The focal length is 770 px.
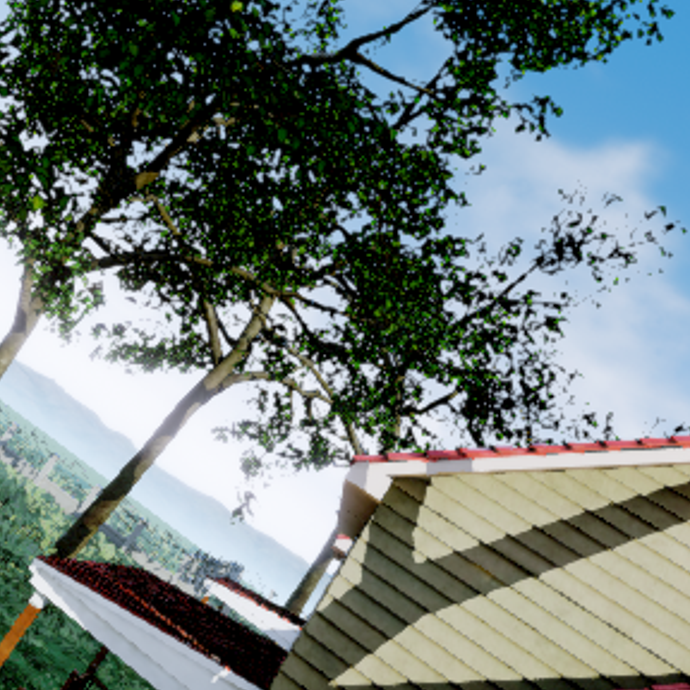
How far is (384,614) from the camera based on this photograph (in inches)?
375

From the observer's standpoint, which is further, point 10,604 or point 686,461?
point 10,604

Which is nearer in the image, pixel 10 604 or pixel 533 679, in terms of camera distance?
pixel 533 679

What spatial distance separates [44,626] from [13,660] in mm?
4096

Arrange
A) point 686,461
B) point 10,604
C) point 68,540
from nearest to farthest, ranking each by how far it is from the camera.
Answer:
point 686,461, point 10,604, point 68,540

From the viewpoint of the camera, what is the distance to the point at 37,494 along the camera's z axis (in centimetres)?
3808

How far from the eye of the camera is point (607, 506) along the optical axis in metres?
9.96

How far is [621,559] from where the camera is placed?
32.1ft

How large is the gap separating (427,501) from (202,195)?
26871 mm

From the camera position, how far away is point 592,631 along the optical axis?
9563 millimetres

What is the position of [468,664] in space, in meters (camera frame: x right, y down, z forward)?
(1.27, 3.52, 9.40)

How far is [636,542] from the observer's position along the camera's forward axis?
388 inches

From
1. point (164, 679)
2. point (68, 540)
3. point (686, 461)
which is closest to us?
point (164, 679)

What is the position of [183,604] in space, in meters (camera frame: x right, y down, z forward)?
(-2.79, 4.24, 12.97)

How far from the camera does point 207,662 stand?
366 inches

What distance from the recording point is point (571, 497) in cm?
996

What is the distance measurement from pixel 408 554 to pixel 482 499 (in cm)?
112

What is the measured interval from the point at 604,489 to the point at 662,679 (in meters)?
2.01

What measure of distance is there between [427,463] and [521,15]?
12080 millimetres

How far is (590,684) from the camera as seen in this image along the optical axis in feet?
30.9

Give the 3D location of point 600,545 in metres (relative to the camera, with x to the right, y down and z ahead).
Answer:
(2.84, 2.25, 9.83)

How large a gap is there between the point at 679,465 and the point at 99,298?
11612 mm
